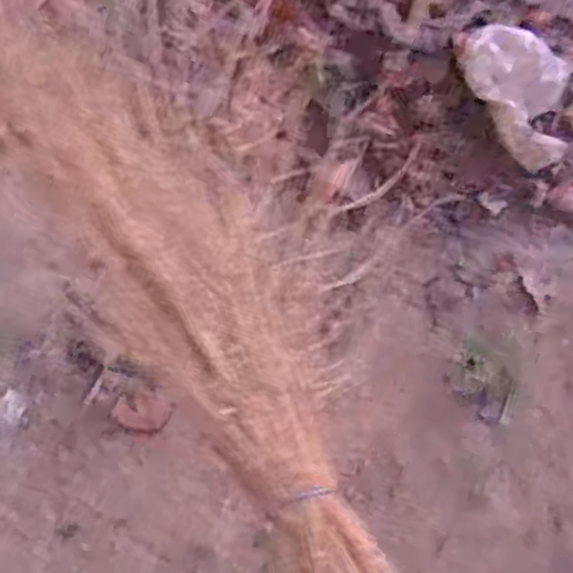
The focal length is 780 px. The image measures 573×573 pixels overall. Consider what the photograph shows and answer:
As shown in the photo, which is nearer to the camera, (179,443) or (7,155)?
(179,443)

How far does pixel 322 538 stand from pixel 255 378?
169 mm

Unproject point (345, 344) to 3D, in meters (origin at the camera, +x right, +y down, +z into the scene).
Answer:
(0.105, 0.103, 1.376)

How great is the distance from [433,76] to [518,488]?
74.5cm

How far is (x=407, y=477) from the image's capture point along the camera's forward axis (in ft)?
4.229

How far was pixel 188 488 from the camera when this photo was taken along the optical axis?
126.6 centimetres

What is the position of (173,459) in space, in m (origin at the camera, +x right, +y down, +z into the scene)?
(-0.186, 0.286, 1.282)

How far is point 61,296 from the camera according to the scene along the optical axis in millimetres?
1333

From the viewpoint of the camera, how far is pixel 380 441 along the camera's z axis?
1.315 meters

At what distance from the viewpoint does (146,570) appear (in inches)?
47.59

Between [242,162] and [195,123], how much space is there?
3.33 inches

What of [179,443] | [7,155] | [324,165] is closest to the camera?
[324,165]

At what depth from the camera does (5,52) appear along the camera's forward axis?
147.7cm

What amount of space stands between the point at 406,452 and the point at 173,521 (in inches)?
15.65

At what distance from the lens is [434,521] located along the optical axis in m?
1.270

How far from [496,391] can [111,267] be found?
0.700m

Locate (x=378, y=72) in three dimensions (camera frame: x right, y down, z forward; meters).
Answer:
(0.167, -0.391, 1.415)

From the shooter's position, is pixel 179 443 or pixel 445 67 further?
pixel 445 67

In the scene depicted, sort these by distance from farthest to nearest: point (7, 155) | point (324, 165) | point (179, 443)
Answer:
point (7, 155) > point (179, 443) > point (324, 165)

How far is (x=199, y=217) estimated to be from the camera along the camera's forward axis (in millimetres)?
941

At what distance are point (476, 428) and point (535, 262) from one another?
0.341 metres

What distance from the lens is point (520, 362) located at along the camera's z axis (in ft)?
4.468
